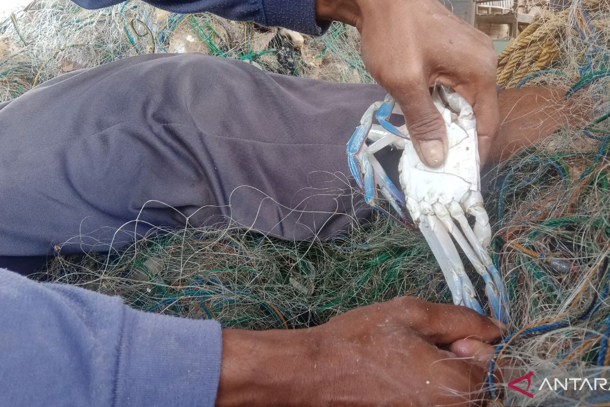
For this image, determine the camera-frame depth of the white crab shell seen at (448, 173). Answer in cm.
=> Approx. 46.5cm.
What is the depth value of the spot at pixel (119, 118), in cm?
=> Approx. 51.4cm.
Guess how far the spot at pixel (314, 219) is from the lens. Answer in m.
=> Approx. 0.541m.
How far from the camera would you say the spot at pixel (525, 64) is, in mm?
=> Approx. 601mm.
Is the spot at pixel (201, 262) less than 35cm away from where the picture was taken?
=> Nope.
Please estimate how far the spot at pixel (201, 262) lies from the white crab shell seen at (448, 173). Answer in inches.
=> Approx. 9.7in.
